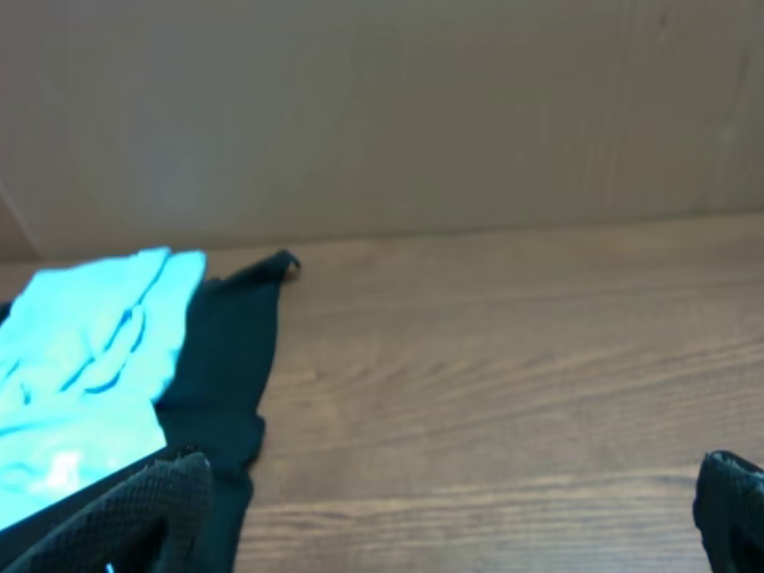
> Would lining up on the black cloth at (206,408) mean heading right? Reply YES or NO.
NO
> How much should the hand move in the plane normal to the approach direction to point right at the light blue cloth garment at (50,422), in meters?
Left: 0.248 m / down: 0.141 m
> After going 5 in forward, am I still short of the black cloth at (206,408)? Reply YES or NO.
YES
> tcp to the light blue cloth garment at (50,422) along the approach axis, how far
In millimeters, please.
174 mm
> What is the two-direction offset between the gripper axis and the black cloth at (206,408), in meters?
Left: 0.170 m / down: 0.158 m
